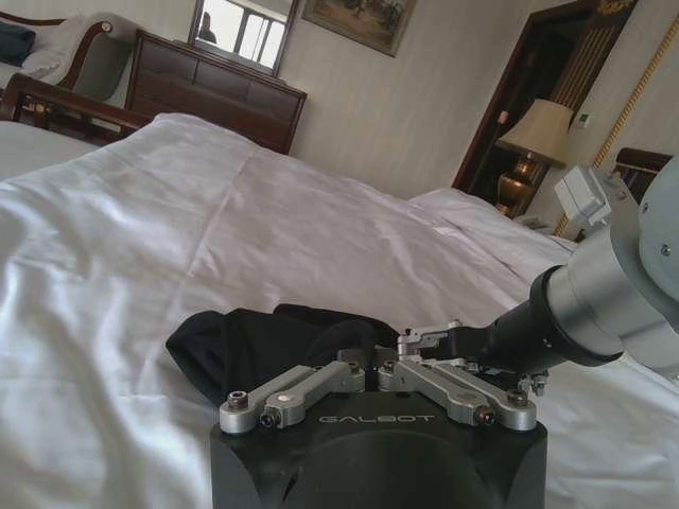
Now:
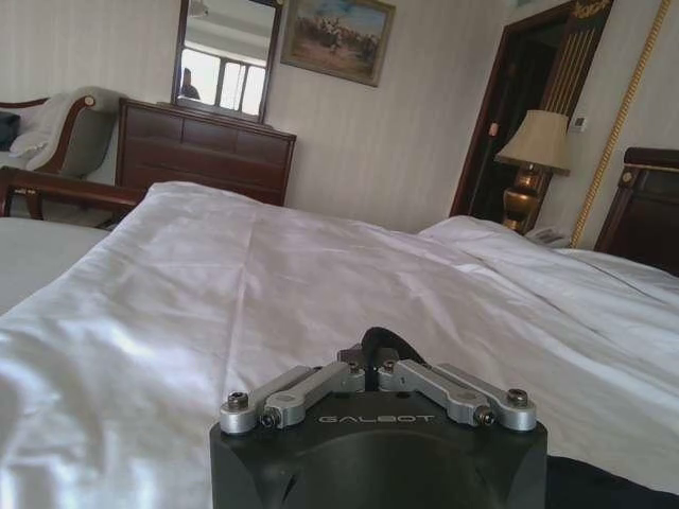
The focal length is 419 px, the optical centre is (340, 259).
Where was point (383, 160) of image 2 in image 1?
[390, 132]
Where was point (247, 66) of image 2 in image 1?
[270, 20]
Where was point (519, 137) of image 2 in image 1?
[522, 124]
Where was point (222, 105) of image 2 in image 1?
[240, 54]
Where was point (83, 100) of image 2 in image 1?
[99, 25]
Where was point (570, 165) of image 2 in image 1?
[567, 159]
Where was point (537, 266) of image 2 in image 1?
[507, 236]
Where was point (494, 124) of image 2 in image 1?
[505, 112]
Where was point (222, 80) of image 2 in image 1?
[243, 30]
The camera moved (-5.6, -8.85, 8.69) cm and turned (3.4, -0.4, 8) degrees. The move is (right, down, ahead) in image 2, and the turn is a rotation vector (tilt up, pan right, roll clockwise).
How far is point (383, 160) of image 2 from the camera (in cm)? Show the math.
Same point in image 1: (390, 132)
Lens distortion: small
Without the rotation = (390, 132) rotated by (-3.4, 0.4, -8) degrees = (376, 153)
Disparity in x = 376 − 383 = -7 px, too small to triangulate
Estimated depth ≈ 360.0 cm
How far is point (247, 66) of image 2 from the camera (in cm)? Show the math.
Same point in image 1: (270, 20)
Lens distortion: small
Without the rotation = (270, 20) rotated by (-3.4, 0.4, -8) degrees = (245, 63)
Disparity in y = 63 − 66 = -3 px, too small to triangulate
Estimated depth ≈ 313.5 cm
